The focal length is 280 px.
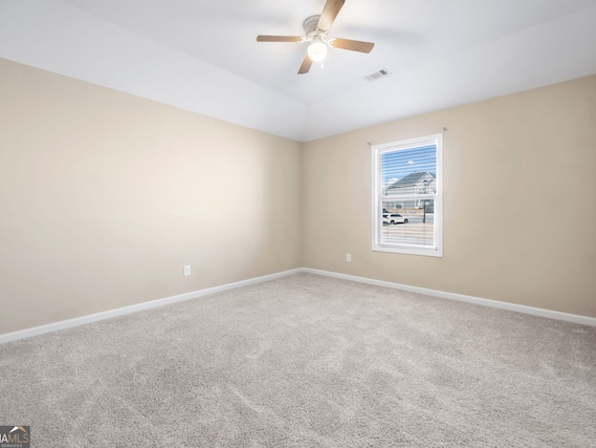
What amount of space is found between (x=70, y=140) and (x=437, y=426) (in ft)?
12.1

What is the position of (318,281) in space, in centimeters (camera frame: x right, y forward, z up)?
(34, 456, -94)

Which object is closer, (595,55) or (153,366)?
(153,366)

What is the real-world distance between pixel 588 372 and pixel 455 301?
161 cm

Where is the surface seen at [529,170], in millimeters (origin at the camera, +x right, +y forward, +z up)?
(2509, 3023, 579)

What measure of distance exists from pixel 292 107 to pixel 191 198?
6.75ft

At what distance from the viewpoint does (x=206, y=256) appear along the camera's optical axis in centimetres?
386

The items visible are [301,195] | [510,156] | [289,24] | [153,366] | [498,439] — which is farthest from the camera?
[301,195]

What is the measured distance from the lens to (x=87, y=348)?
7.55ft

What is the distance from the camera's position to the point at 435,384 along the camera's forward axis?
5.91 feet

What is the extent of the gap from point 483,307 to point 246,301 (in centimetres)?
285

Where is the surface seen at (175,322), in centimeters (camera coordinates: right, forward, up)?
(-126, 287, -101)

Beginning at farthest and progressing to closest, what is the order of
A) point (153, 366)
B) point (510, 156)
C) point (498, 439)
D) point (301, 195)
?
point (301, 195) → point (510, 156) → point (153, 366) → point (498, 439)

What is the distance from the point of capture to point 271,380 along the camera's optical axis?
1861 millimetres

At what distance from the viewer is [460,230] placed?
11.6ft

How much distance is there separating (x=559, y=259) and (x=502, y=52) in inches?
85.3

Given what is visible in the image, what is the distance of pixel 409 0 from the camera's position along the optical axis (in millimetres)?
2182

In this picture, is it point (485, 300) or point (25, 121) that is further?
point (485, 300)

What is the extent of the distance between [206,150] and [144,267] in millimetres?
1695

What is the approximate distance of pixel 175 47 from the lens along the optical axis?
280 cm

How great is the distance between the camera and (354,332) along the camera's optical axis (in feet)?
8.63

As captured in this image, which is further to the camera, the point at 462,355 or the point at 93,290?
the point at 93,290

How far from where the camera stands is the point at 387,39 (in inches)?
105
